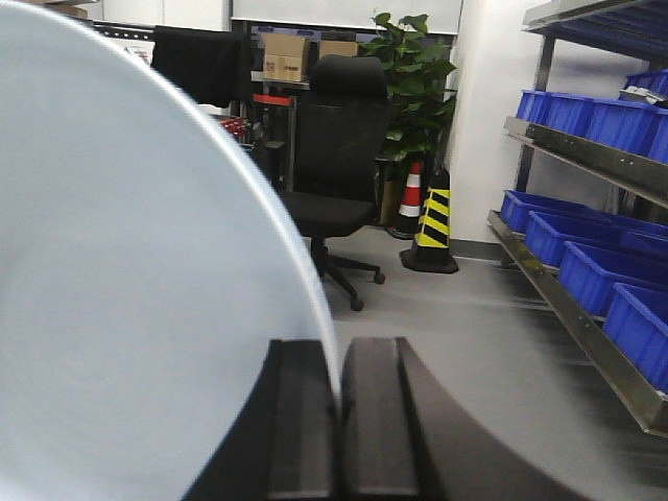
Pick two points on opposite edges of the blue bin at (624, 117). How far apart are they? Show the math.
True size ≈ 15.1 cm
Endpoints: (616, 147), (629, 101)
Apparent size = √((629 − 616)² + (147 − 101)²) = 48 px
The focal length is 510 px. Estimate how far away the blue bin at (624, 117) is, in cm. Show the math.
Depth = focal length × true size ÷ apparent size = 510 × 15.1 ÷ 48 = 160.4 cm
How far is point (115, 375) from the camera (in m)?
0.140
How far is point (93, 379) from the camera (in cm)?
14.2
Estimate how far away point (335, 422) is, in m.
0.085
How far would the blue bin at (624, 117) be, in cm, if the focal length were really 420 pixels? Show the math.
Depth = focal length × true size ÷ apparent size = 420 × 15.1 ÷ 48 = 132.1 cm
